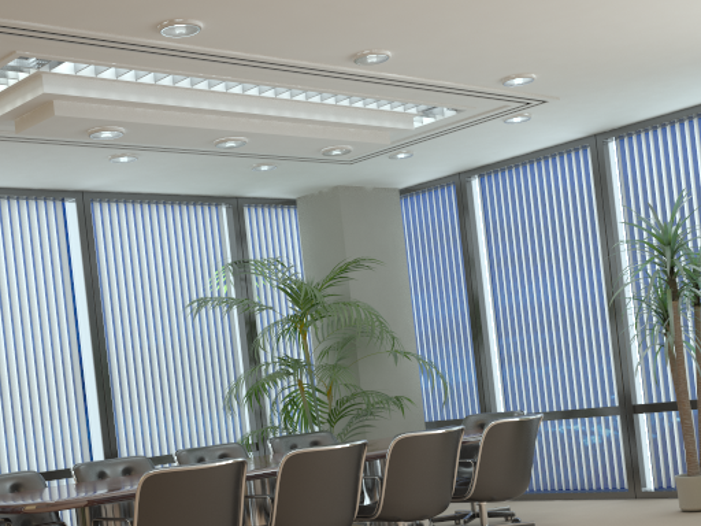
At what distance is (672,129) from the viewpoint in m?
9.82

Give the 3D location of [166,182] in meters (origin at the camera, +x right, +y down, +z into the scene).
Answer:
(-1.53, -0.66, 10.18)

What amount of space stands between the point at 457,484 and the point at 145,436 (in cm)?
312

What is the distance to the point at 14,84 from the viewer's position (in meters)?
6.86

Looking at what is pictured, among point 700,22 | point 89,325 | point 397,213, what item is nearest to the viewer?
point 700,22

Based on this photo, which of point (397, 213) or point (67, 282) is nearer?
point (67, 282)

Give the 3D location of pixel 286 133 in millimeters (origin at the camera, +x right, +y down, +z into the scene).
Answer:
(-419, -840, 8063)

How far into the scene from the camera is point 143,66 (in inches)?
268

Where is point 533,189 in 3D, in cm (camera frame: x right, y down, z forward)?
(162, -64, 1084)

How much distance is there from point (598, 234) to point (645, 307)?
4.36ft

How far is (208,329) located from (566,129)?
361cm

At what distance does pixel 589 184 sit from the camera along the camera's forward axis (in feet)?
34.1

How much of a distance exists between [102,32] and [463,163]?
5.21 meters

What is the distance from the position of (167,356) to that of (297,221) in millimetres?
2076

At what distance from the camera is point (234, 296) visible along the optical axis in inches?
439

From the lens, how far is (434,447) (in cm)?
720

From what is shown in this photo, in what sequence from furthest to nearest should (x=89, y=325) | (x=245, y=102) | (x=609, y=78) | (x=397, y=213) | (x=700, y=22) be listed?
(x=397, y=213) → (x=89, y=325) → (x=609, y=78) → (x=245, y=102) → (x=700, y=22)

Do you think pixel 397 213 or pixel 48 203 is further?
pixel 397 213

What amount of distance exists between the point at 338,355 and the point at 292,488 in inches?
148

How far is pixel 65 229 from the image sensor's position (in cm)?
1011

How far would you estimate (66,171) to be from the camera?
9306 millimetres

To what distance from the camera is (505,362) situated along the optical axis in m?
11.0

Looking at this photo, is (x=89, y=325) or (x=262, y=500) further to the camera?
(x=89, y=325)
